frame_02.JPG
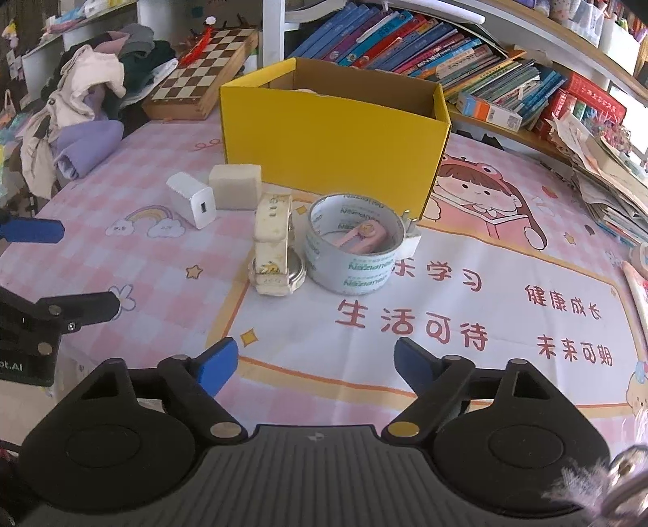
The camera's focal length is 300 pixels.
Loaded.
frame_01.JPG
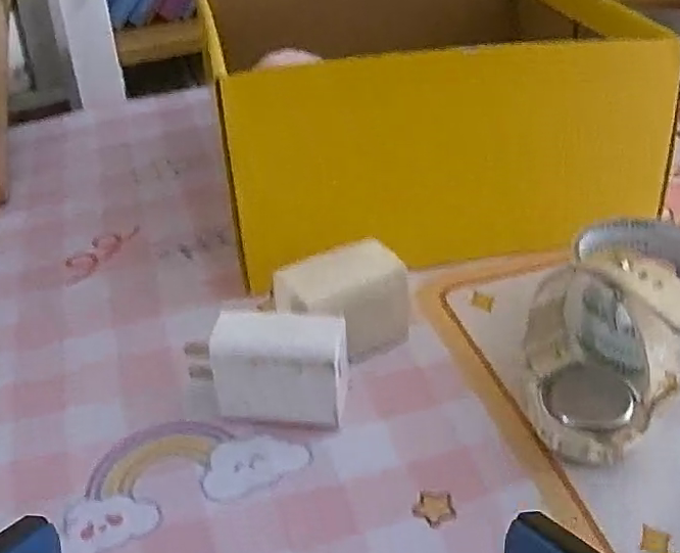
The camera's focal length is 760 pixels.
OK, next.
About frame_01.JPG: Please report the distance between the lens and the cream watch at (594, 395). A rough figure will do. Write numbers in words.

eleven inches

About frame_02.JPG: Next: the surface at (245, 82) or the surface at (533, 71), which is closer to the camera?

the surface at (245, 82)

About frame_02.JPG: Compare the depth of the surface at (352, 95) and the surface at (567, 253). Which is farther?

the surface at (352, 95)

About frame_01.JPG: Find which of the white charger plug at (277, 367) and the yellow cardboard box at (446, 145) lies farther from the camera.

the yellow cardboard box

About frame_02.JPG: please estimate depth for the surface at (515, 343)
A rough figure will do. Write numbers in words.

nine inches

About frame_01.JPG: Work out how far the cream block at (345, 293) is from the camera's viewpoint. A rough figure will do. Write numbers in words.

thirteen inches

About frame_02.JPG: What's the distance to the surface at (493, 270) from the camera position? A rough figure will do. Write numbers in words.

eleven inches

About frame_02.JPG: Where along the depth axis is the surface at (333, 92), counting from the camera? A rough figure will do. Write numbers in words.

seventeen inches

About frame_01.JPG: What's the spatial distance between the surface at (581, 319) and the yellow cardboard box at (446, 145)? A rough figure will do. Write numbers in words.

five inches

